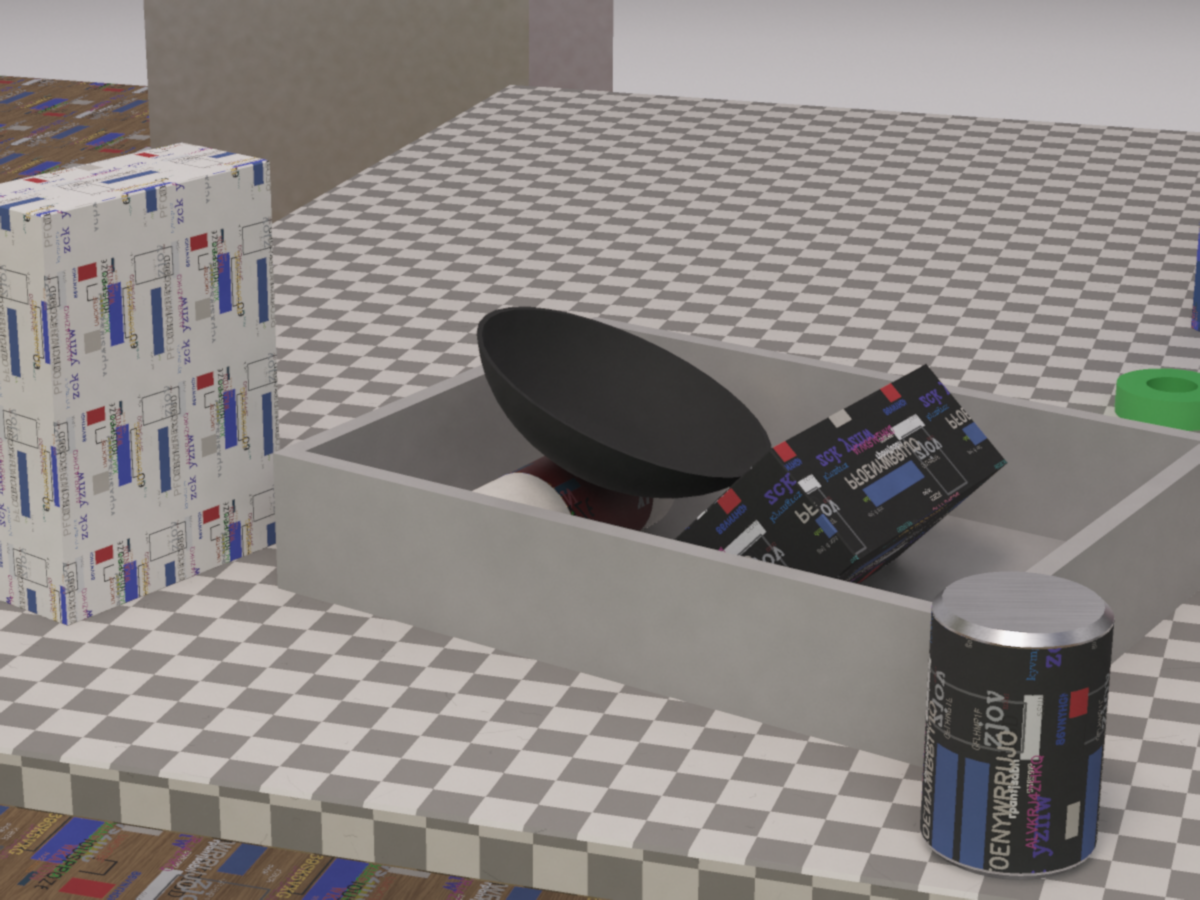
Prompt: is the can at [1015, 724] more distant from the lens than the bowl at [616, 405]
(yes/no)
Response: No

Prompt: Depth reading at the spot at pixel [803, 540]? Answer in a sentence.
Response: From the viewpoint of this photo, the spot at pixel [803, 540] is 4.1 ft away.

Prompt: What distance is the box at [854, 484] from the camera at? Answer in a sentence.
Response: From where the picture was taken, the box at [854, 484] is about 4.1 ft away.

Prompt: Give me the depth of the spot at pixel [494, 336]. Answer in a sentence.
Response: Along the camera's viewing axis, the spot at pixel [494, 336] is 4.5 ft out.

